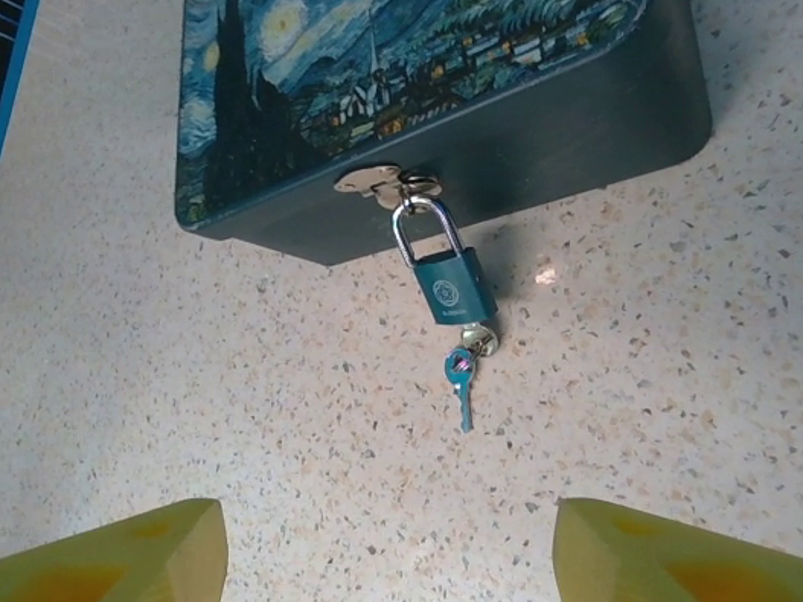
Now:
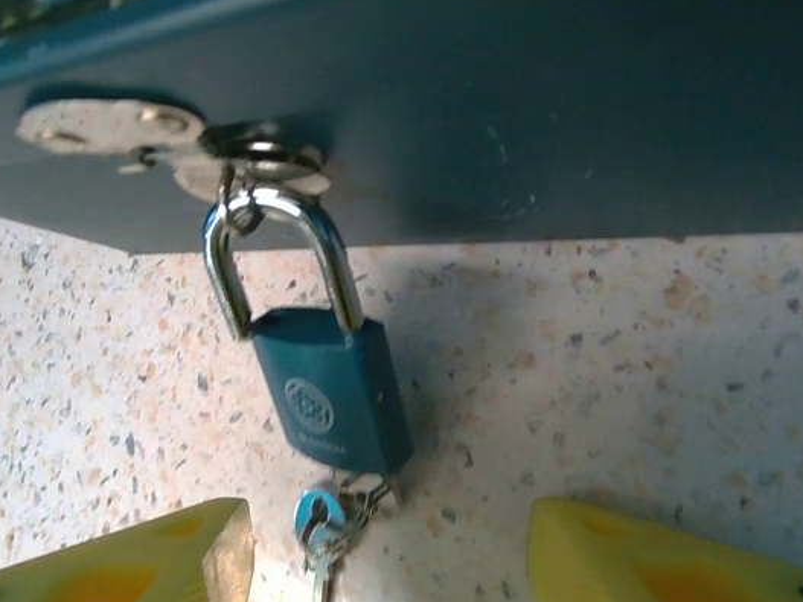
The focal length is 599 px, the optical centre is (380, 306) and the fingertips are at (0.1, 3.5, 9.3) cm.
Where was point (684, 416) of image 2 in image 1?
[619, 264]
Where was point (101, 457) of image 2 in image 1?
[329, 379]
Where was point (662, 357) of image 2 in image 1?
[605, 241]
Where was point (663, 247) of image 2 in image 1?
[598, 193]
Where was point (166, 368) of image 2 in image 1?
[360, 320]
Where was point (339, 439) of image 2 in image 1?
[462, 306]
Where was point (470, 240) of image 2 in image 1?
[509, 211]
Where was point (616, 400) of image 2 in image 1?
[589, 266]
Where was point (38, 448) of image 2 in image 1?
[288, 388]
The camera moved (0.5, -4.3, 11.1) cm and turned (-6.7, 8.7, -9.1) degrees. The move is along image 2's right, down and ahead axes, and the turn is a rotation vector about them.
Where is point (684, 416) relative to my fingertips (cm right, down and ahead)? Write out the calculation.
In image 1: (619, 264)
Lens distortion: small
Without the rotation = (619, 264) rotated by (6.7, -8.7, 9.1) degrees = (530, 227)
Shift in y = 227 − 416 = -189 px
Pixels from centre = 227 − 306 = -79 px
Depth = (focal length × move down − pixels from centre × move ahead) / shift = (599 × (-4.3) − (-79) × 11.1) / (-189) = (-2575.7 − (-876.9)) / (-189) = -1698.8 / (-189) = 9.0 cm
Right of the camera = (x − centre x) × depth / focal length = (684 − 380) × 9.0 / 599 = 4.6 cm
Down from the camera = (y − centre y) × depth / focal length = (416 − 306) × 9.0 / 599 = 1.7 cm
From the fingertips = (right, down, depth) − fingertips = (4.6, 1.7, 9.0) − (0.1, 3.5, 9.3) = (4.5, -1.8, -0.3) cm
If I closed now, would that point be between the fingertips? maybe
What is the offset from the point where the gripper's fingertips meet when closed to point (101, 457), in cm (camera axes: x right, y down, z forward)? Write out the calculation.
In image 1: (329, 379)
Lens distortion: small
Without the rotation = (329, 379) rotated by (6.7, -8.7, 9.1) degrees = (231, 293)
Shift in y = 293 − 457 = -164 px
Pixels from centre = 293 − 306 = -13 px
Depth = (focal length × move down − pixels from centre × move ahead) / shift = (599 × (-4.3) − (-13) × 11.1) / (-164) = (-2575.7 − (-144.3)) / (-164) = -2431.4 / (-164) = 14.8 cm
Right of the camera = (x − centre x) × depth / focal length = (101 − 380) × 14.8 / 599 = -6.9 cm
Down from the camera = (y − centre y) × depth / focal length = (457 − 306) × 14.8 / 599 = 3.7 cm
From the fingertips = (right, down, depth) − fingertips = (-6.9, 3.7, 14.8) − (0.1, 3.5, 9.3) = (-7.0, 0.2, 5.5) cm
If I closed now, would that point be between the fingertips? no
